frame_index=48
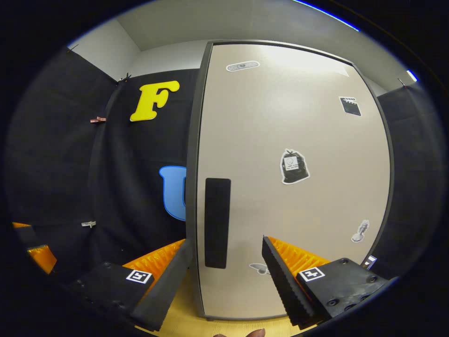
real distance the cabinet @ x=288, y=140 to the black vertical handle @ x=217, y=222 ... 15.4 centimetres.
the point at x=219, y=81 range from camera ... 20.5 centimetres.
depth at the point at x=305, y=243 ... 16.6 centimetres.
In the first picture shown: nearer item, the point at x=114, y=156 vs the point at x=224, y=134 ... The point at x=224, y=134.
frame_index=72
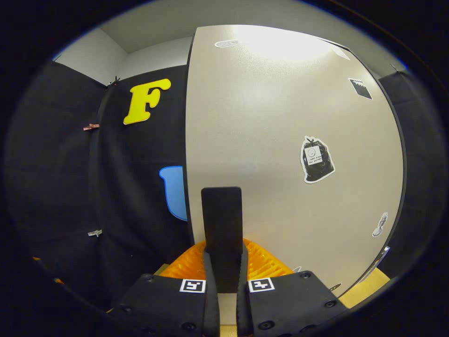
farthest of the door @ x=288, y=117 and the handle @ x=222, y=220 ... The door.
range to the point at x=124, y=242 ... 59.8 centimetres.
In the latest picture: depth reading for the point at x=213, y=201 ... 10.9 centimetres.
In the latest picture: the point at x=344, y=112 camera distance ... 13.1 centimetres.
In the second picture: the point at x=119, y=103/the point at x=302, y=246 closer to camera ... The point at x=302, y=246.
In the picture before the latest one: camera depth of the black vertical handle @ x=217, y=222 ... 18.6 centimetres.
